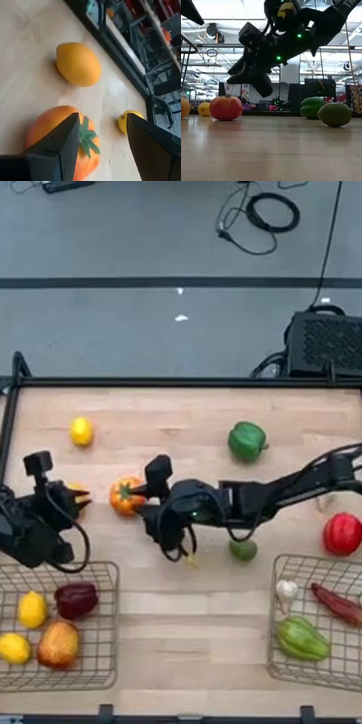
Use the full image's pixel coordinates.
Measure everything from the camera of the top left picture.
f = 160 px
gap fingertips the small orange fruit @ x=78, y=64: 134 millimeters
